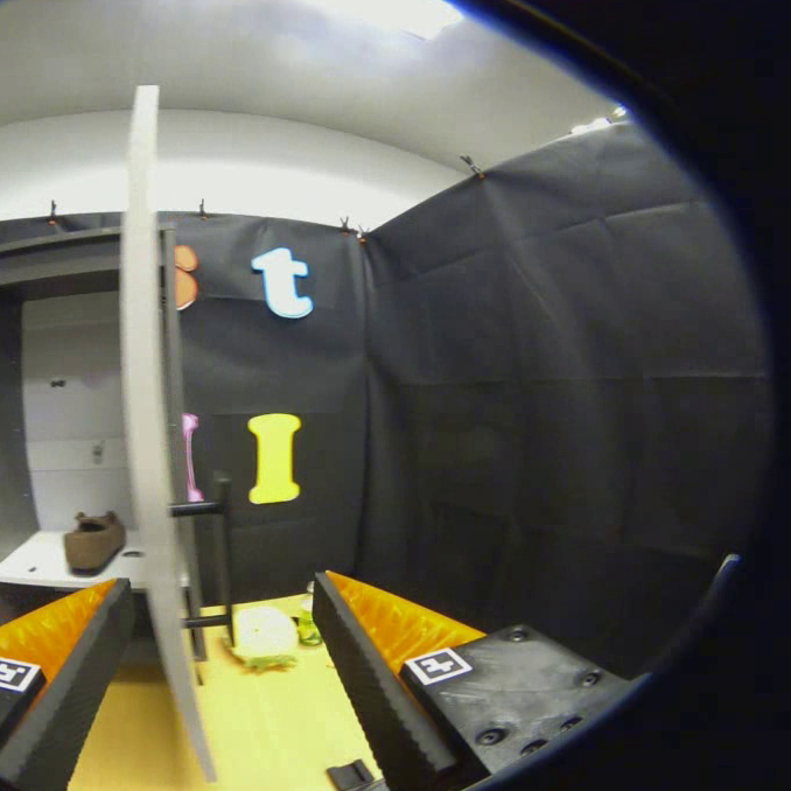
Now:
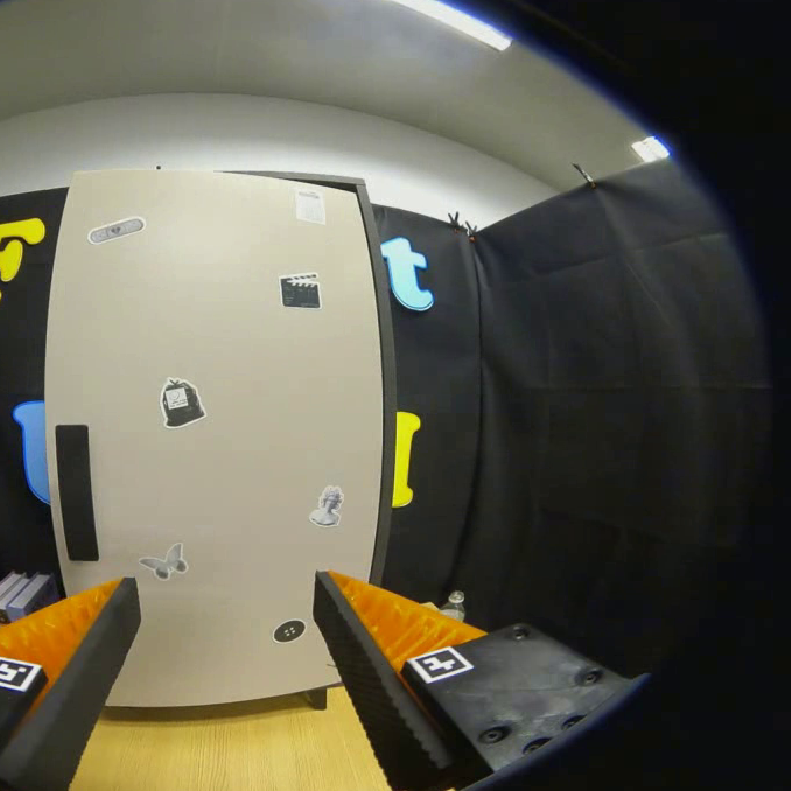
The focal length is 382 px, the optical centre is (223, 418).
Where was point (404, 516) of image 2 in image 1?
[291, 510]
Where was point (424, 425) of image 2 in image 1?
[304, 424]
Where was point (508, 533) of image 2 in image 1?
[402, 524]
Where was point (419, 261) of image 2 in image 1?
[299, 270]
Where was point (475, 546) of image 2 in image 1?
[373, 537]
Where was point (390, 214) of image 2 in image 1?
[275, 225]
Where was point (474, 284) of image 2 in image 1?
[360, 286]
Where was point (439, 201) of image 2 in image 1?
[333, 205]
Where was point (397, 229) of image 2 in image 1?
[281, 239]
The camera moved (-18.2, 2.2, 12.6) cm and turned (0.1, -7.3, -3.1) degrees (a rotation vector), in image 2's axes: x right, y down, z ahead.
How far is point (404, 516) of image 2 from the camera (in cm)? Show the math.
Match in image 1: (291, 510)
Lens distortion: too large to triangulate
Depth by eye ≈ 100.3 cm
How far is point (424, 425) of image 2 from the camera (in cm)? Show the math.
Match in image 1: (304, 424)
Lens distortion: too large to triangulate
Depth by eye ≈ 100.2 cm
